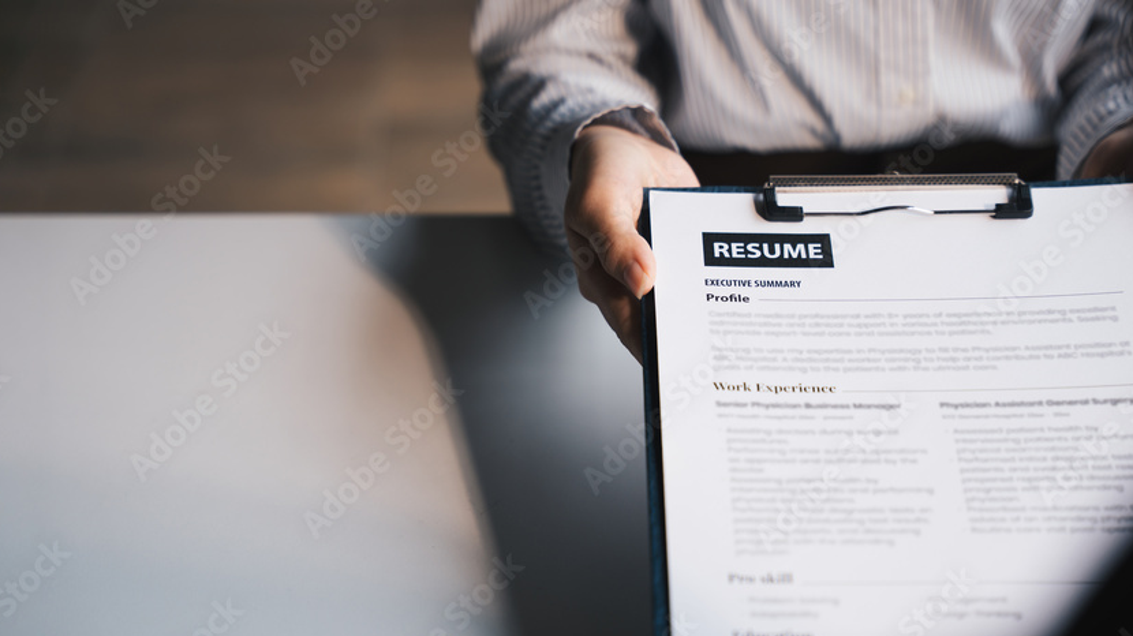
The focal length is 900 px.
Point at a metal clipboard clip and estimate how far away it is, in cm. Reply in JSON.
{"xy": [901, 183], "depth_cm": 41.3}
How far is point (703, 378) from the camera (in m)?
0.364
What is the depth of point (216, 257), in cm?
53.0
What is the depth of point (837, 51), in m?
0.514
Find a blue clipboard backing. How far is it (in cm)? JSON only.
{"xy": [654, 440], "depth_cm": 35.3}
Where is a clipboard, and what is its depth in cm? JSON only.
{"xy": [781, 214], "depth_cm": 40.3}
